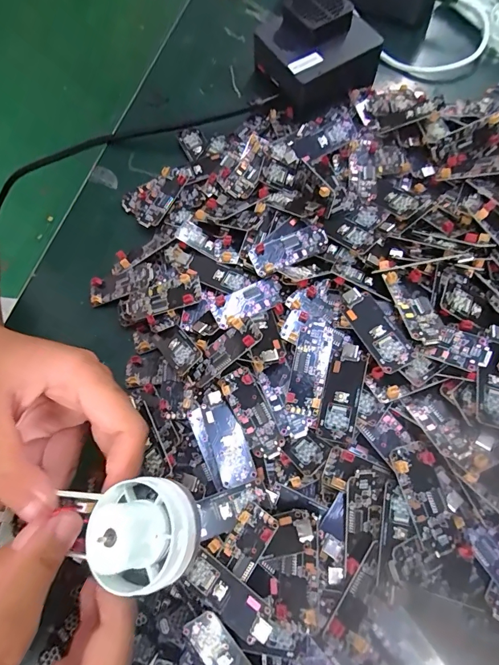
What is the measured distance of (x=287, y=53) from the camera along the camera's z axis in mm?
292

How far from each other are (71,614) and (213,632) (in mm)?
77

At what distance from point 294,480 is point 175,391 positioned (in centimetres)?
8.4

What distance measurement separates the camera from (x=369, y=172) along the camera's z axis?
0.893 ft

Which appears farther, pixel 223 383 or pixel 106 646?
pixel 223 383

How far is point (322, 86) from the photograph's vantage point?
30.2 centimetres

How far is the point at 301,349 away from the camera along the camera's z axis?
21.5cm

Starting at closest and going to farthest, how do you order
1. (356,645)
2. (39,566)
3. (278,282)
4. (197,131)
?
(39,566)
(356,645)
(278,282)
(197,131)

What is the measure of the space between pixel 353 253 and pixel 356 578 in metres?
0.175

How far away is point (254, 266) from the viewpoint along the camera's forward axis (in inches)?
9.56

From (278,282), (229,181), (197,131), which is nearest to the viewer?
(278,282)

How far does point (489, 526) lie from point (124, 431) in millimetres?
190

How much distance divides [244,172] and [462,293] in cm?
16.4

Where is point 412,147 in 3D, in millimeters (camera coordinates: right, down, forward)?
(117, -133, 281)

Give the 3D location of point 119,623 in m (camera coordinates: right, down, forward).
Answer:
(-0.049, 0.110, 0.146)

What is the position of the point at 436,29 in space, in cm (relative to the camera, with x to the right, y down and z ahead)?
(16.8, -27.4, 35.3)

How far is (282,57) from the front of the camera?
0.295m

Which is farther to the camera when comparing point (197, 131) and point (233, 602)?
point (197, 131)

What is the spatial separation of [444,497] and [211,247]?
0.192 m

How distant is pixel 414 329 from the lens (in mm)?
200

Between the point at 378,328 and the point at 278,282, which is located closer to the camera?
the point at 378,328

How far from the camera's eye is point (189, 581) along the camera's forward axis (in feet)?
0.629

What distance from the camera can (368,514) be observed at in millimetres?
188
